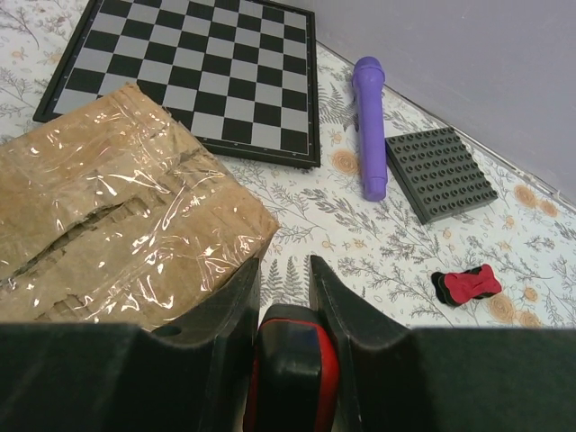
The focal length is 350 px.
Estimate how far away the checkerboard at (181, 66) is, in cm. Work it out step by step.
Real size ~ 31.4 cm
Edges: (67, 47), (316, 90)
Size in the image = sqrt((316 - 67)**2 + (90 - 47)**2) = 253 px
Distance from the camera = focal length * real size / size in the image = 350 * 31.4 / 253 = 43.4 cm
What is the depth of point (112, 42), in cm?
44.0
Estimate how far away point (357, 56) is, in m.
0.587
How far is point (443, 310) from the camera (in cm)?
40.4
